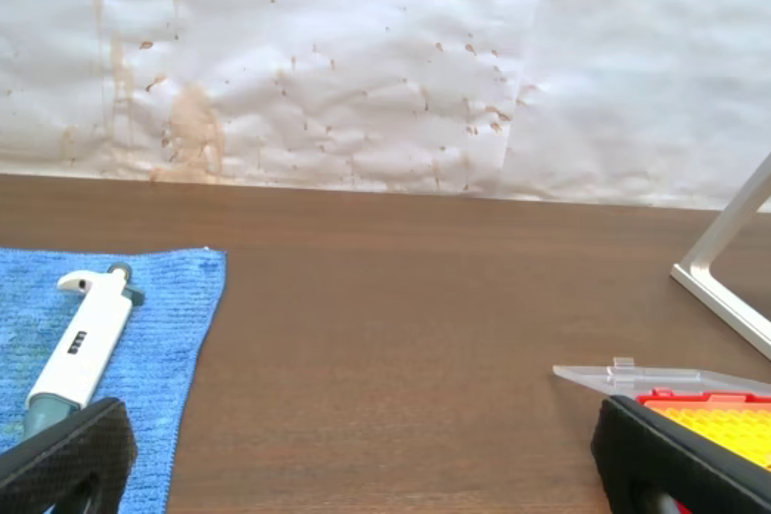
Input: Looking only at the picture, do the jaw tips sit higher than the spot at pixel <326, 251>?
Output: no
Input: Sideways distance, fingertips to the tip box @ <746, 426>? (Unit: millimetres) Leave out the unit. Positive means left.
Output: -206
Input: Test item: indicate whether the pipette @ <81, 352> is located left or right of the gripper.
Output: left
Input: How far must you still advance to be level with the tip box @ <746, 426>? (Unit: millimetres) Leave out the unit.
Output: 131
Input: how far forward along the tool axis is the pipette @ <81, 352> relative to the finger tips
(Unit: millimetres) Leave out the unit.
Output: 148
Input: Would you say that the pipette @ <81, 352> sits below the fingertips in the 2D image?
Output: no
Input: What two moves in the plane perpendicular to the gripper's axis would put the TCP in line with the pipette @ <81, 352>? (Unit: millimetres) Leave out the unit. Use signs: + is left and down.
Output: [173, 109]
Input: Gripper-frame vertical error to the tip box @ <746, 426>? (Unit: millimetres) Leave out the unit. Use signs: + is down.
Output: 126
